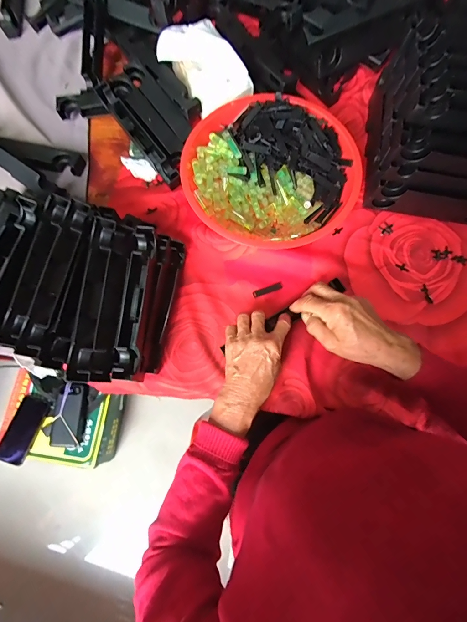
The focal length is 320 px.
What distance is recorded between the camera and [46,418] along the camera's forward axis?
0.864 m

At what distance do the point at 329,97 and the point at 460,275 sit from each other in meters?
0.378

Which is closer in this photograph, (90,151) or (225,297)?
(225,297)

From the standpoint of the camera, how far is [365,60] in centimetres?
57.4

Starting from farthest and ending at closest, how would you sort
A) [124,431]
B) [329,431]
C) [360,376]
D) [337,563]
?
[124,431] > [360,376] > [329,431] > [337,563]

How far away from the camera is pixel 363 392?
1.474 ft

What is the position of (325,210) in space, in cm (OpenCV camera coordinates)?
(13.5, -14.7, 46.0)

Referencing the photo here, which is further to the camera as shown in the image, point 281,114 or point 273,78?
point 273,78

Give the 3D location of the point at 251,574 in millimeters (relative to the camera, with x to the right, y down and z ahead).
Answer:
(13, 186, 223)

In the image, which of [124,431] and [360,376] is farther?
[124,431]

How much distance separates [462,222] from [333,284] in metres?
0.261

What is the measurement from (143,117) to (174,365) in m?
0.399

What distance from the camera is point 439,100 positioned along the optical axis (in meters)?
0.398

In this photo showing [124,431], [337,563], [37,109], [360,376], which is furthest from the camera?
[124,431]

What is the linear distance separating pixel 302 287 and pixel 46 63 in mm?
656

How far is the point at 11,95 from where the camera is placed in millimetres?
583

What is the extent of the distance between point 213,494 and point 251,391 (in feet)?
0.378

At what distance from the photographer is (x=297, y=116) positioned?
461 millimetres

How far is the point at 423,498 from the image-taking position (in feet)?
0.765

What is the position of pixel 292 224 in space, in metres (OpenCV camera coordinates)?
(0.091, -0.133, 0.485)

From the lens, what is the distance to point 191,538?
320mm

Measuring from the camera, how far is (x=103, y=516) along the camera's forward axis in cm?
104.3

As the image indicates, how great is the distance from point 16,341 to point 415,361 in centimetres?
45.9
